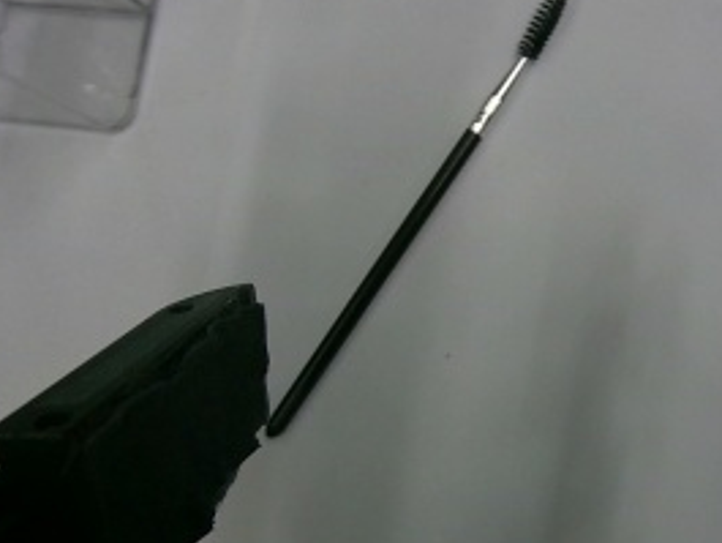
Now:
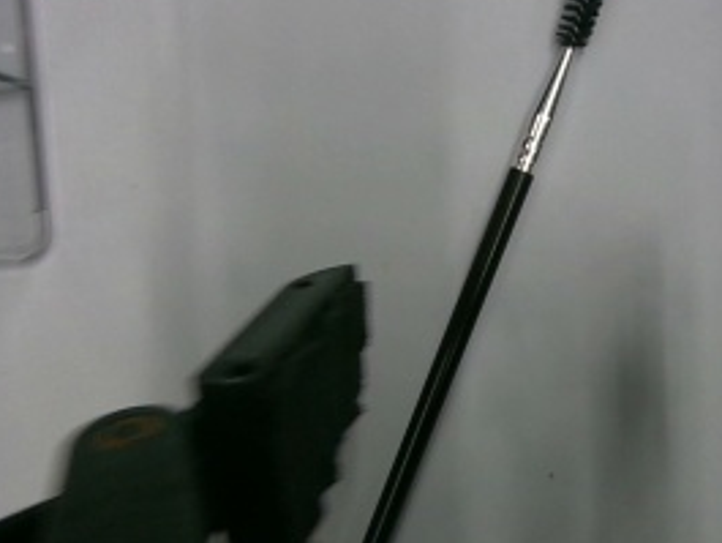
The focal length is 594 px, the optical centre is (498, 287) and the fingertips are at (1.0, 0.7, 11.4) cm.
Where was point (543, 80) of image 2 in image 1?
[501, 76]
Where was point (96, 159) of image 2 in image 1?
[181, 71]
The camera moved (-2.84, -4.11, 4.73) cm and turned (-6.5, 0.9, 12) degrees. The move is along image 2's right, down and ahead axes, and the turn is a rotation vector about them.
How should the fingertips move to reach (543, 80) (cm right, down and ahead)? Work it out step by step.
In image 1: (501, 76)
Lens distortion: small
Corrected for the turn = (501, 76) rotated by (6.5, -0.9, -12) degrees = (438, 2)
Disparity in x = 438 - 543 = -105 px
Pixels from centre = 438 - 498 = -60 px
Depth = (focal length * move right - pixels from centre * move ahead) / disparity = (594 * (-2.84) - (-60) * 4.73) / (-105) = (-1686.96 - (-283.8)) / (-105) = -1403.16 / (-105) = 13.4 cm
Right of the camera = (x - centre x) * depth / focal length = (543 - 498) * 13.4 / 594 = 1.0 cm
Down from the camera = (y - centre y) * depth / focal length = (80 - 287) * 13.4 / 594 = -4.7 cm
From the fingertips = (right, down, depth) - fingertips = (1.0, -4.7, 13.4) - (1.0, 0.7, 11.4) = (0.0, -5.4, 2.0) cm
Between the fingers? no
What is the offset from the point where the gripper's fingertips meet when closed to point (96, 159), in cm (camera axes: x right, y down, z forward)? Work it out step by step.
In image 1: (181, 71)
Lens distortion: small
Corrected for the turn = (181, 71) rotated by (6.5, -0.9, -12) degrees = (108, 66)
Disparity in y = 66 - 159 = -93 px
Pixels from centre = 66 - 287 = -221 px
Depth = (focal length * move down - pixels from centre * move ahead) / disparity = (594 * (-4.11) - (-221) * 4.73) / (-93) = (-2441.34 - (-1045.33)) / (-93) = -1396.01 / (-93) = 15.0 cm
Right of the camera = (x - centre x) * depth / focal length = (96 - 498) * 15.0 / 594 = -10.2 cm
Down from the camera = (y - centre y) * depth / focal length = (159 - 287) * 15.0 / 594 = -3.2 cm
From the fingertips = (right, down, depth) - fingertips = (-10.2, -3.2, 15.0) - (1.0, 0.7, 11.4) = (-11.2, -3.9, 3.6) cm
Between the fingers? no
